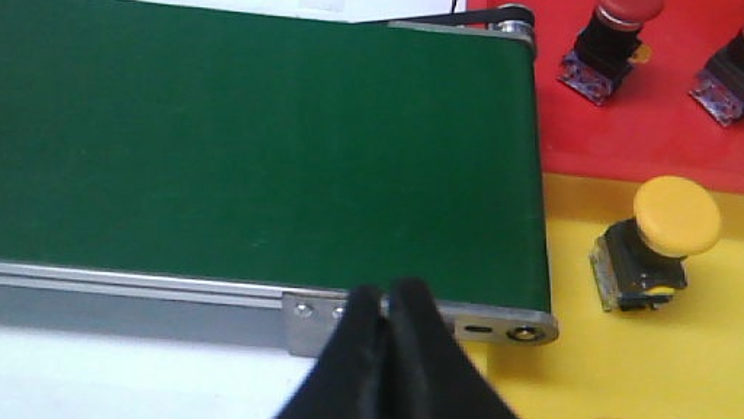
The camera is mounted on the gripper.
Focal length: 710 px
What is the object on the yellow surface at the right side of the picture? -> It is a push-button switch with a round yellow-orange cap and a black body.
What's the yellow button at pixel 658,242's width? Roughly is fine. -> 36 millimetres
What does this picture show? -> A green conveyor belt with a metal frame sits beside red and yellow surfaces that hold a few push-button switches, with a dark, blurry gripper at the bottom edge.
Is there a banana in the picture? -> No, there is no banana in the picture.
